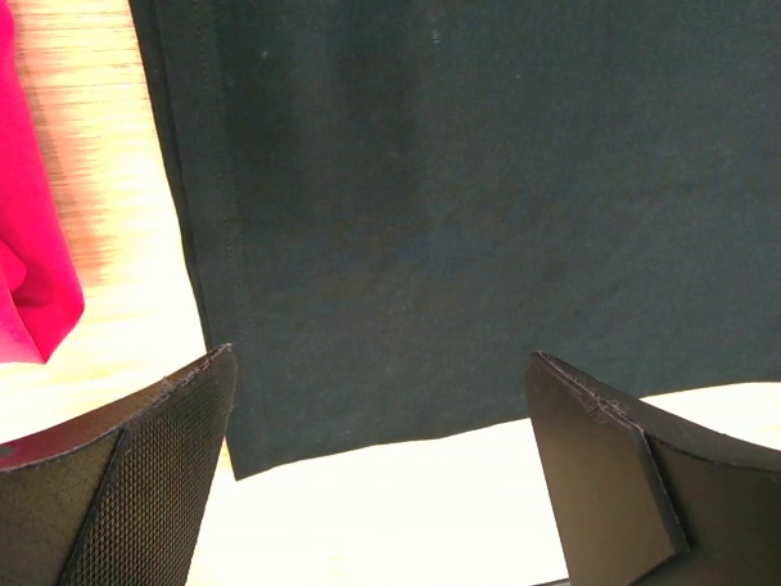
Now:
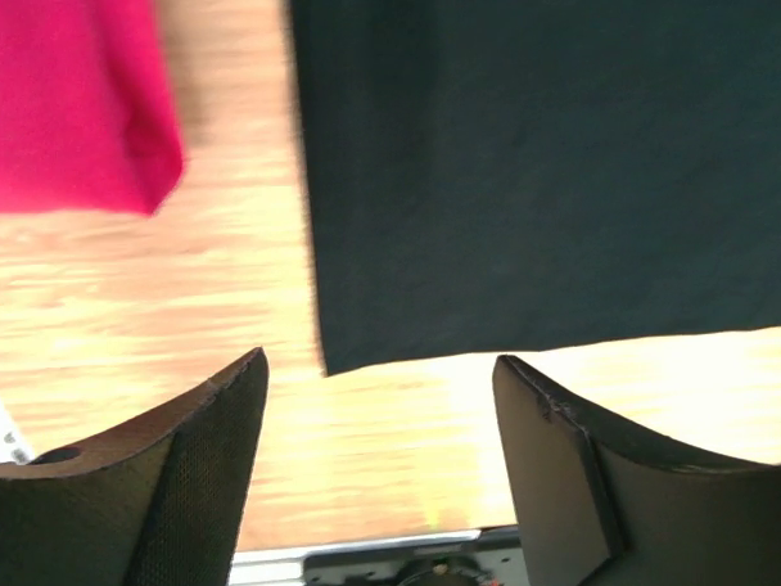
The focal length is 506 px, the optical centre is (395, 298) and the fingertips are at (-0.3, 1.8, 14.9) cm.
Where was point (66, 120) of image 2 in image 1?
out of view
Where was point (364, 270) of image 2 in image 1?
[263, 379]
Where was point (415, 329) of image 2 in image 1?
[319, 429]
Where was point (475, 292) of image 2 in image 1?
[370, 391]
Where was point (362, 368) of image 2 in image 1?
[273, 468]
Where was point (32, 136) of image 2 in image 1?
out of view
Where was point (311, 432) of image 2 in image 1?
[227, 536]
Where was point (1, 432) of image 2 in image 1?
out of view
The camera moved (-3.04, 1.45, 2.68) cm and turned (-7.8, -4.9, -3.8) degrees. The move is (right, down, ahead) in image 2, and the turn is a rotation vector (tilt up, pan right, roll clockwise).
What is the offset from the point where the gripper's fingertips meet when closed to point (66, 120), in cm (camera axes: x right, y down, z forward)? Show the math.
Same point in image 1: out of view, so can't triangulate
Estimated depth ≈ 13.1 cm
Right of the camera ≈ -8.7 cm
Down from the camera ≈ -4.7 cm
From the fingertips = (right, down, depth) - fingertips = (-8.7, -4.7, 13.1) - (-0.3, 1.8, 14.9) = (-8.4, -6.5, -1.8) cm
Would closing now pinch that exact spot? no
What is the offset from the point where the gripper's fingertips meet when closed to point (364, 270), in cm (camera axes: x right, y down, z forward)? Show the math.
Same point in image 1: (263, 379)
Lens distortion: small
With the camera's turn undone = (263, 379) rotated by (7.8, 4.9, 3.8) degrees = (307, 301)
Shift in x = 307 - 364 = -57 px
Pixels from centre = 307 - 395 = -88 px
Depth = (focal length * move right - pixels from centre * move ahead) / shift = (506 * (-3.04) - (-88) * 2.68) / (-57) = (-1538.24 - (-235.84)) / (-57) = -1302.4 / (-57) = 22.8 cm
Right of the camera = (x - centre x) * depth / focal length = (364 - 395) * 22.8 / 506 = -1.4 cm
Down from the camera = (y - centre y) * depth / focal length = (270 - 298) * 22.8 / 506 = -1.3 cm
From the fingertips = (right, down, depth) - fingertips = (-1.4, -1.3, 22.8) - (-0.3, 1.8, 14.9) = (-1.1, -3.1, 7.9) cm
Would closing now pinch that exact spot? no
